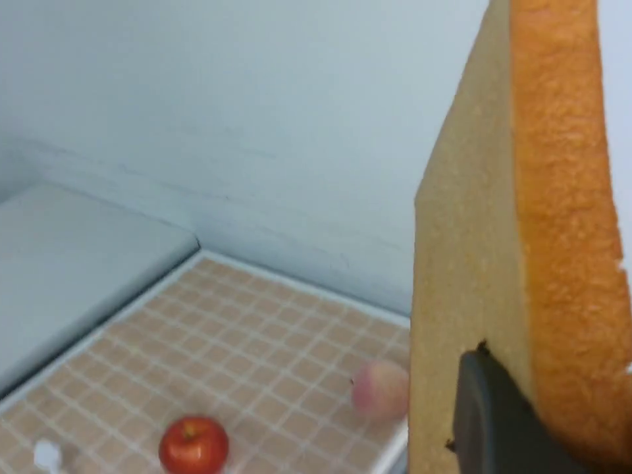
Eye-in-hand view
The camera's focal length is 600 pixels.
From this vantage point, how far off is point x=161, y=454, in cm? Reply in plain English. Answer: Point x=161, y=454 is at a depth of 65.5 cm.
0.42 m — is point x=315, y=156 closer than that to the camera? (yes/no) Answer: no
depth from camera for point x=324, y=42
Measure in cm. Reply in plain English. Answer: The distance between the lens and point x=324, y=42 is 66.9 cm.
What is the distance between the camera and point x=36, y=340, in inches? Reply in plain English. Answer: Along the camera's viewing axis, point x=36, y=340 is 35.7 in out.
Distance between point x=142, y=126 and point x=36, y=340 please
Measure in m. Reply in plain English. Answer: From point x=142, y=126 to point x=36, y=340 it is 0.383 m.
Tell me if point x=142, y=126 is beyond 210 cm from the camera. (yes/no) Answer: no
